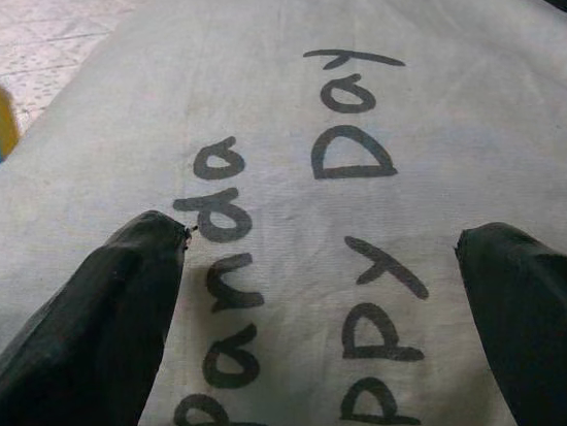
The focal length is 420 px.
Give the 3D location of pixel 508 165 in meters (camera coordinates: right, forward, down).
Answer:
(0.070, 0.129, -0.015)

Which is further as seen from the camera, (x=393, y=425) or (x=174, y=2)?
(x=174, y=2)

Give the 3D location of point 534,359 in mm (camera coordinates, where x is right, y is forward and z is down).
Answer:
(43, 71, 25)

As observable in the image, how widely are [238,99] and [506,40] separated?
11.6 centimetres

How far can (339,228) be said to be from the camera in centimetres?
11.9

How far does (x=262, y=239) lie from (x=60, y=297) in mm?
61

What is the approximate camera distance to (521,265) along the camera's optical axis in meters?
0.08

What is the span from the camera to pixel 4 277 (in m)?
0.12

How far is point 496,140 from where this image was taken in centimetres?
13.4

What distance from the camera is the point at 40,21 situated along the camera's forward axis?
55.6 centimetres

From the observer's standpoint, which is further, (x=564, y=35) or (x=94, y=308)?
(x=564, y=35)

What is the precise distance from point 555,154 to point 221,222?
4.25 inches

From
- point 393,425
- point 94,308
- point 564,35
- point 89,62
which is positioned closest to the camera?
point 94,308

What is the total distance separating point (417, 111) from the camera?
140 millimetres

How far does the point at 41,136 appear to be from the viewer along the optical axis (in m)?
0.17

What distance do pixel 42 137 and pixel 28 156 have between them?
0.034ft

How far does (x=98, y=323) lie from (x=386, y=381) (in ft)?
0.27

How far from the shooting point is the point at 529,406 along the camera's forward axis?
73 mm

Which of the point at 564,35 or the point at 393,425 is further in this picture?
the point at 564,35

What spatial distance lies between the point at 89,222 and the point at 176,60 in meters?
0.08

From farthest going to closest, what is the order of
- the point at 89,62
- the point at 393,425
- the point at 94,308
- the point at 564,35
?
the point at 89,62 → the point at 564,35 → the point at 393,425 → the point at 94,308

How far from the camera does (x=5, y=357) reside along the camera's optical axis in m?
0.06

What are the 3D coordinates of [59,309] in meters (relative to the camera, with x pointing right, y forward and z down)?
(-0.033, 0.062, 0.014)
